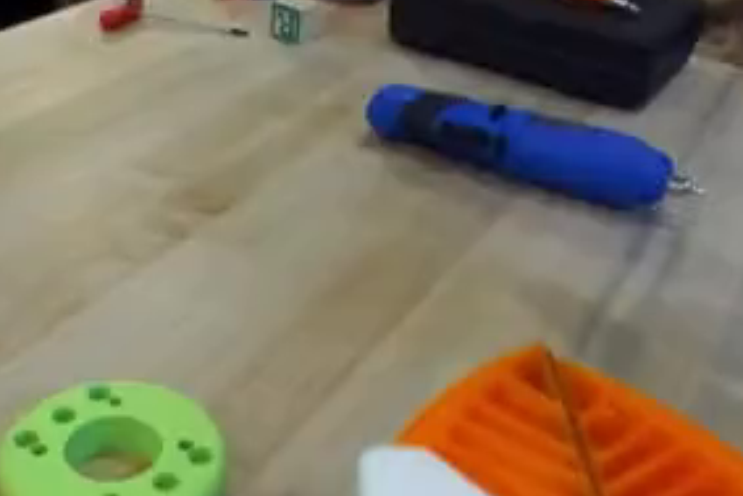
farther one between the disc and the screwdriver = screwdriver
estimated width of the screwdriver (millimeters) = 46
the screwdriver longest visible dimension (millimeters) = 208
